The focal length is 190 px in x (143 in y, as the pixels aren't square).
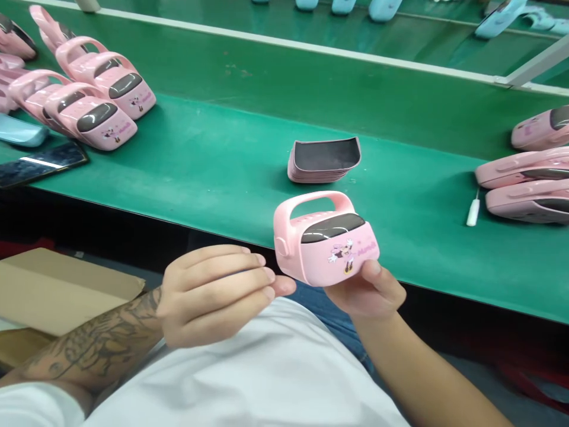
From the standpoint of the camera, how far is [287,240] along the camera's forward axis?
0.590 ft

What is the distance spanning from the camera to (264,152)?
398 mm

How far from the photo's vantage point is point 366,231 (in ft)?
0.695

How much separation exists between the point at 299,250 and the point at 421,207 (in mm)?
348

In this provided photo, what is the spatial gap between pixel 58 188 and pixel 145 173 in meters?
0.170

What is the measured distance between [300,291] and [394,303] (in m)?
0.262

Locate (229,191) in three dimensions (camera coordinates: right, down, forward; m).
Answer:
(-0.109, -0.057, 0.350)

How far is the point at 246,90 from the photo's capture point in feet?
1.531

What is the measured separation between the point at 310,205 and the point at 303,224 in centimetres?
15.7

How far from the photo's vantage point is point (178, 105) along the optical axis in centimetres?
41.3

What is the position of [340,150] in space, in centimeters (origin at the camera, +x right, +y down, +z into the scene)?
(8.9, -14.0, 33.4)

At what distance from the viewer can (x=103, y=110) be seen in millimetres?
285

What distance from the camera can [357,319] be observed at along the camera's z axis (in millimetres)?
245

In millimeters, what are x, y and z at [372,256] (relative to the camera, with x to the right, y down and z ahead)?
(89, 59, 212)

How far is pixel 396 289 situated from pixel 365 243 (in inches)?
2.57

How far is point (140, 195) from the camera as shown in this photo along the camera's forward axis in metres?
0.317

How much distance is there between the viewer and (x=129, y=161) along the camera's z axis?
338mm

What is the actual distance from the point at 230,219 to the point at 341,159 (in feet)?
0.770
